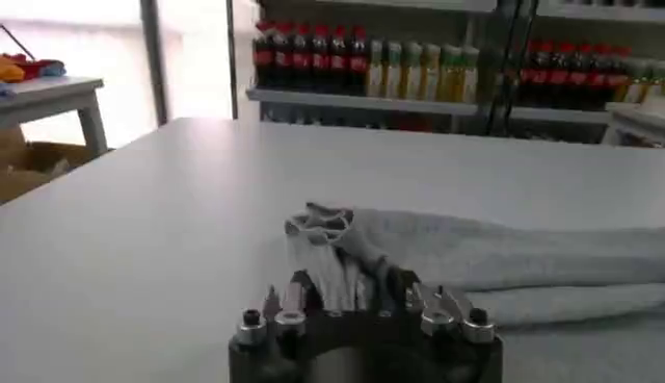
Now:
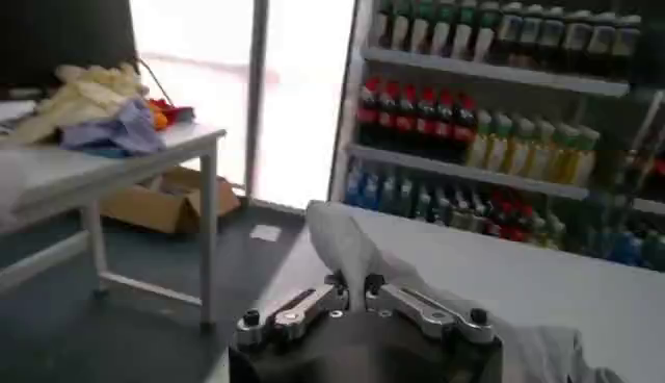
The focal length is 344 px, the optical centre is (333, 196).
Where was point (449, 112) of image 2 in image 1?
[342, 45]
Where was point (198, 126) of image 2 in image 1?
[69, 79]
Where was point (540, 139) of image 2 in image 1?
[429, 62]
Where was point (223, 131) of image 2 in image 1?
[100, 81]
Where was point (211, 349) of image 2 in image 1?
hidden
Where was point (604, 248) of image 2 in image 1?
hidden
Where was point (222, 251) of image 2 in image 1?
hidden
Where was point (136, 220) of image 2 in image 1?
hidden
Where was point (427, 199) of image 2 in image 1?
hidden
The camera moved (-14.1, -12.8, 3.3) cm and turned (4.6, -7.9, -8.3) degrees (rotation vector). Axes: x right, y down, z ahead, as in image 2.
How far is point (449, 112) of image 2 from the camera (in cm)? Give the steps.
Match in image 1: (342, 45)
Lens distortion: small
With the camera's turn undone = (342, 45) rotated by (-4.6, 7.9, 8.3) degrees = (408, 81)
Shift in x = 408 - 449 = -41 px
Pixels from centre = 408 - 333 = 75 px
Depth = (focal length × move right - pixels from centre × move ahead) / shift = (344 × (-14.1) - 75 × 3.3) / (-41) = (-4850.4 - 247.5) / (-41) = -5097.9 / (-41) = 124.3 cm
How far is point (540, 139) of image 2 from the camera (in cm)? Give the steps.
Match in image 1: (429, 62)
Lens distortion: small
With the camera's turn undone = (429, 62) rotated by (-4.6, 7.9, 8.3) degrees = (496, 106)
Shift in x = 496 - 540 = -44 px
Pixels from centre = 496 - 333 = 163 px
Depth = (focal length × move right - pixels from centre × move ahead) / shift = (344 × (-14.1) - 163 × 3.3) / (-44) = (-4850.4 - 537.9) / (-44) = -5388.3 / (-44) = 122.5 cm
